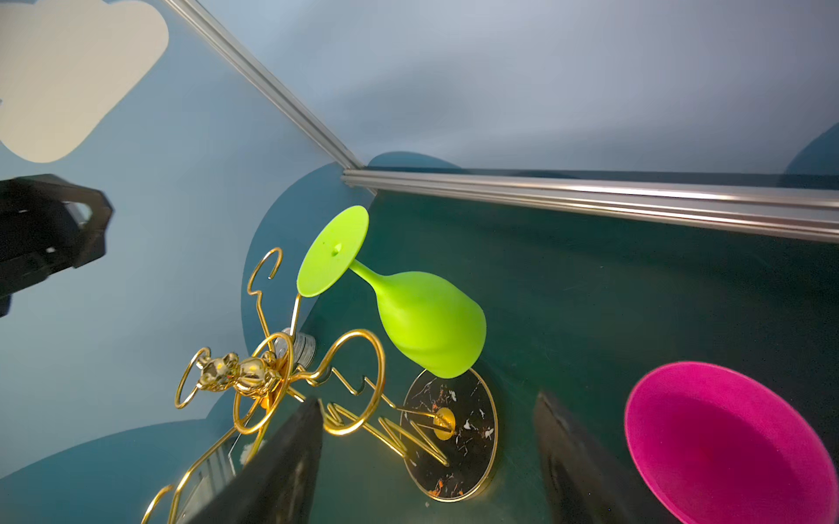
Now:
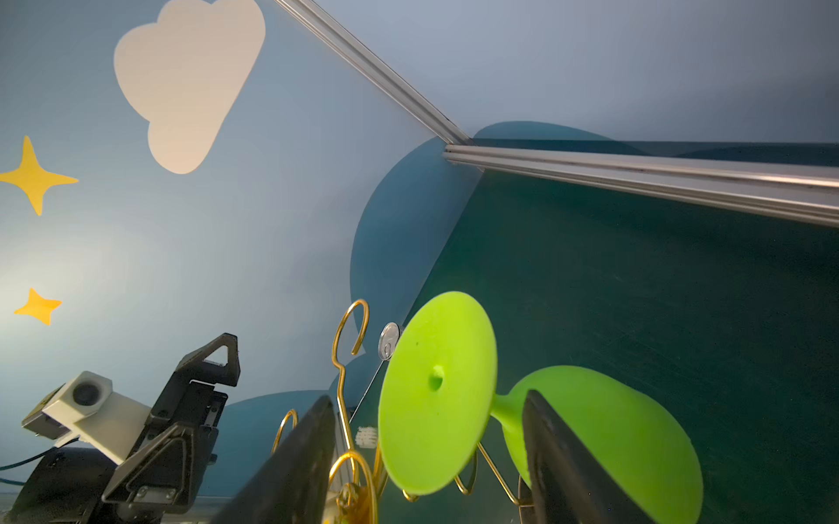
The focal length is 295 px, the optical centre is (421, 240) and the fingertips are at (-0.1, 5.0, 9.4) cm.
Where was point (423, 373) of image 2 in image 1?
[328, 251]
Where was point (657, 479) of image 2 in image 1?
[459, 329]
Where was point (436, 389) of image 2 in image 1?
[335, 256]
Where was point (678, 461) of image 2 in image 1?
[473, 325]
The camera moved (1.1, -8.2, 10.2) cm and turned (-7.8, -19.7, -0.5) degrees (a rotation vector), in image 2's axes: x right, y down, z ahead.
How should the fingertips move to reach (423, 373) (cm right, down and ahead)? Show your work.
In image 1: (328, 251)
Lens distortion: small
Without the rotation = (328, 251) rotated by (7.8, 19.7, 0.5) degrees = (432, 210)
Shift in y = 210 - 373 = -163 px
Pixels from centre = 210 - 240 = -30 px
Depth = (focal length × move down - pixels from centre × move ahead) / shift = (295 × (-8.2) - (-30) × 10.2) / (-163) = (-2419 - (-306)) / (-163) = -2113 / (-163) = 13.0 cm
Right of the camera ≈ 0.1 cm
Down from the camera ≈ 5.5 cm
Offset = (right, down, depth) - fingertips = (0.1, 5.5, 13.0) - (-0.1, 5.0, 9.4) = (0.2, 0.5, 3.6) cm
Would closing now pinch that exact spot? no
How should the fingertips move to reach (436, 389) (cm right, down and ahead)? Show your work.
In image 1: (335, 256)
Lens distortion: small
Without the rotation = (335, 256) rotated by (7.8, 19.7, 0.5) degrees = (439, 215)
Shift in y = 215 - 389 = -174 px
Pixels from centre = 215 - 240 = -25 px
Depth = (focal length × move down - pixels from centre × move ahead) / shift = (295 × (-8.2) - (-25) × 10.2) / (-174) = (-2419 - (-255)) / (-174) = -2164 / (-174) = 12.4 cm
Right of the camera ≈ 0.6 cm
Down from the camera ≈ 5.9 cm
Offset = (right, down, depth) - fingertips = (0.6, 5.9, 12.4) - (-0.1, 5.0, 9.4) = (0.7, 0.9, 3.0) cm
Would closing now pinch that exact spot? no
